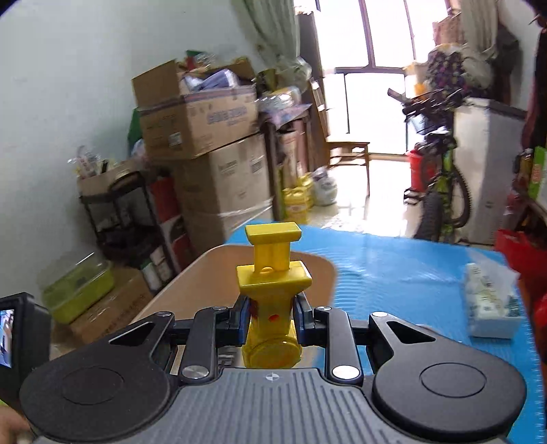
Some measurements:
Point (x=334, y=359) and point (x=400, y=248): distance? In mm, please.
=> 535 mm
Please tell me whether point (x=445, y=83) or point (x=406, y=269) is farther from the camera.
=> point (x=445, y=83)
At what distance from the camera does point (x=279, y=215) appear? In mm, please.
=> 1476 mm
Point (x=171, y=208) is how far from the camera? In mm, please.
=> 1118 mm
